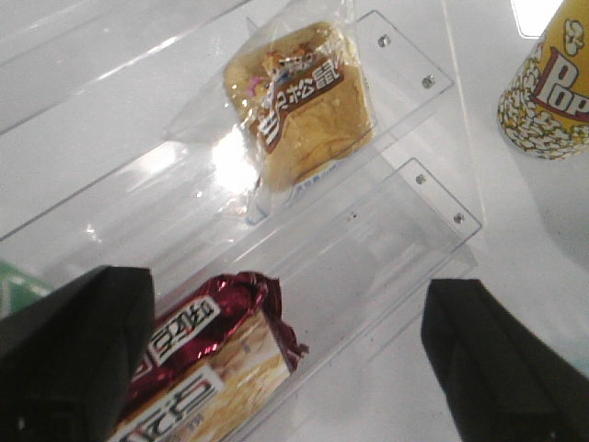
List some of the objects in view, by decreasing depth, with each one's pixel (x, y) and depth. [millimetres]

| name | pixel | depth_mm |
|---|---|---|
| clear plastic tray | [101, 94] | 427 |
| popcorn cup | [544, 110] | 372 |
| bread in plastic wrapper | [301, 94] | 228 |
| bread in plastic wrapper | [211, 364] | 222 |
| green object | [18, 289] | 191 |

